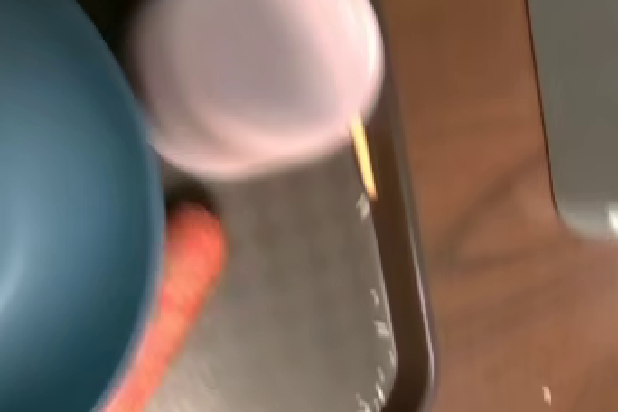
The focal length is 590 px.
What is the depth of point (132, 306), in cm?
18.8
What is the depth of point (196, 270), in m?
0.21
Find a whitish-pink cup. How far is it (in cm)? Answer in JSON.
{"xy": [259, 49], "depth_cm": 14.7}
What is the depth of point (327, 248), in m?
0.25
